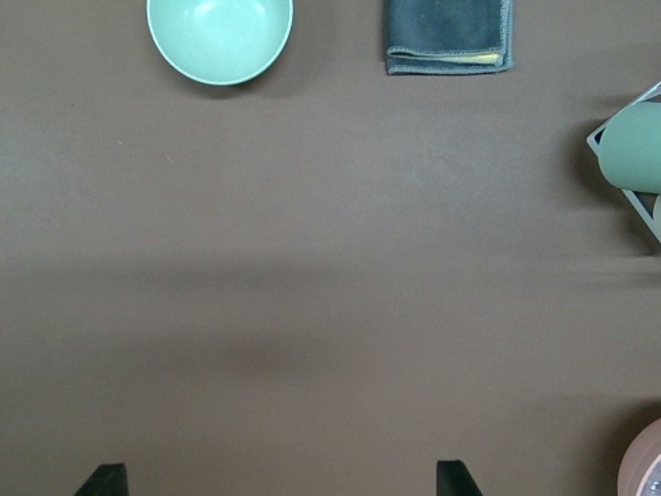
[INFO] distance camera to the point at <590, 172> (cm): 54.2
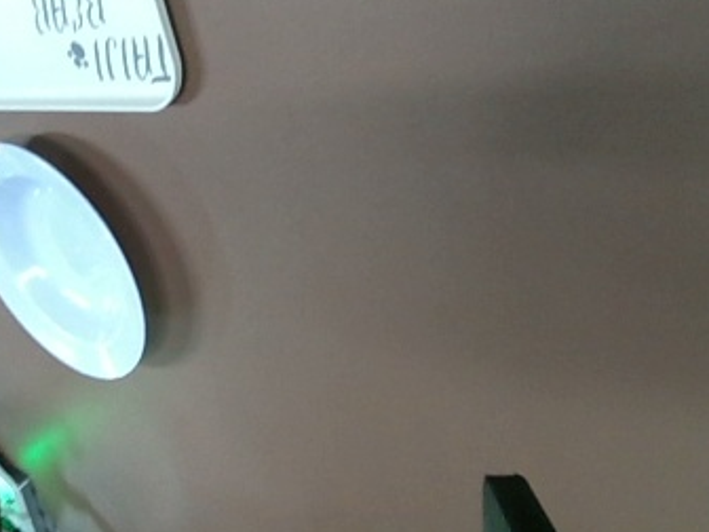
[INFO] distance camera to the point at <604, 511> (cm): 49.0
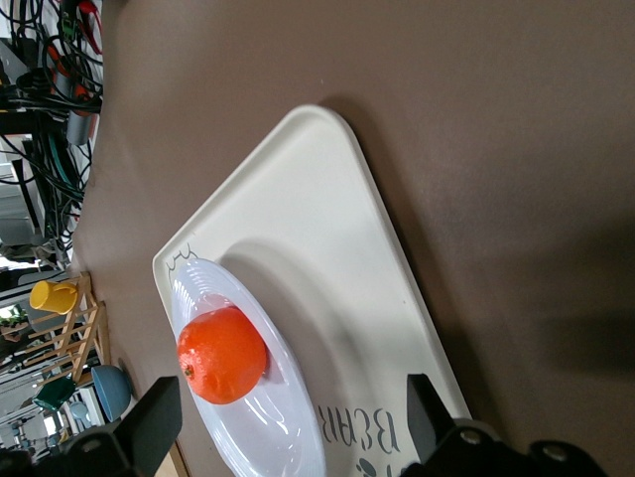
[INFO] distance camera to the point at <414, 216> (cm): 18.5
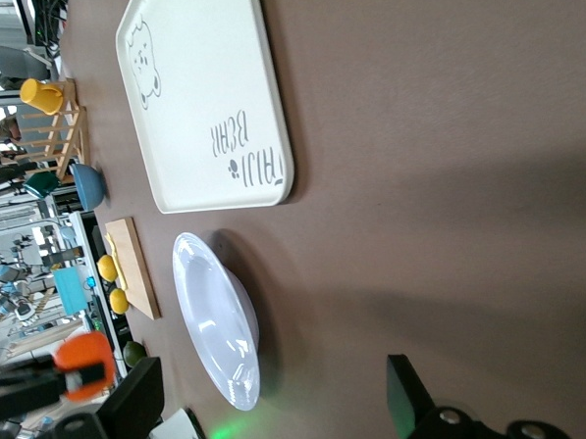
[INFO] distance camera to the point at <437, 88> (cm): 18.2
